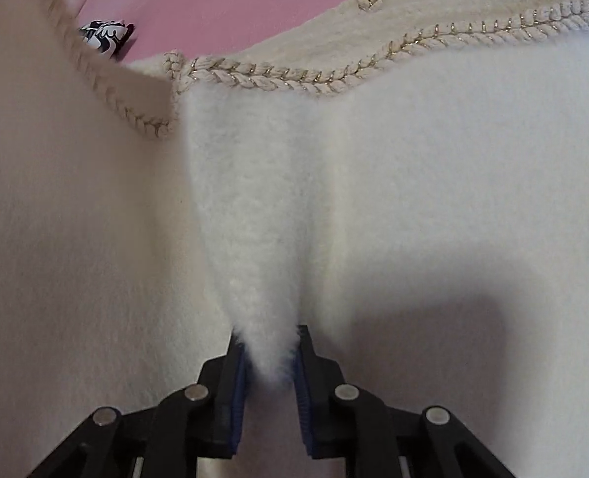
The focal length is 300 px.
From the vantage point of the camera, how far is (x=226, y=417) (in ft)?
0.22

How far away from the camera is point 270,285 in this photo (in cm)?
11.5

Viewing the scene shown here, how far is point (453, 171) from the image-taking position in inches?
4.74

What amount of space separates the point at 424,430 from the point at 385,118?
0.13 metres

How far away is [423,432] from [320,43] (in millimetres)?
198

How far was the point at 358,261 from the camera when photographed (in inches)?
5.01

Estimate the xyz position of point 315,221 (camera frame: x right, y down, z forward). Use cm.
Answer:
(0.9, -0.7, 13.1)

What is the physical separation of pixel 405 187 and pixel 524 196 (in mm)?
58

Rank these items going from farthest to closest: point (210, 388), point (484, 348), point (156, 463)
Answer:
point (484, 348), point (210, 388), point (156, 463)

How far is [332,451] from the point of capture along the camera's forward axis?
6.5 cm

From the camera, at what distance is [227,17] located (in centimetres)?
22.7

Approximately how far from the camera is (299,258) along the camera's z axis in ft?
0.41

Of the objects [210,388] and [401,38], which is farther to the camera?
[401,38]

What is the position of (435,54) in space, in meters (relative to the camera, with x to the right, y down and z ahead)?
(0.078, -0.100, 0.128)

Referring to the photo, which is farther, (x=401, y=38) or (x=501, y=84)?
(x=401, y=38)

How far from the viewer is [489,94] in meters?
0.12

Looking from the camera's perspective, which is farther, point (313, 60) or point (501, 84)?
point (313, 60)

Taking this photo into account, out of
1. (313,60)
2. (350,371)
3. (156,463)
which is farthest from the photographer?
(313,60)

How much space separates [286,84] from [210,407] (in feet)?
0.50

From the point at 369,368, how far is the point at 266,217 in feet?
0.26

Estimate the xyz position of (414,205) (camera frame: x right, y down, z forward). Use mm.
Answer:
(52, -15, 124)

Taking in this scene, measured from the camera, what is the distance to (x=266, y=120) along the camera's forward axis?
0.14 meters

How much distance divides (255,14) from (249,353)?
0.26 meters
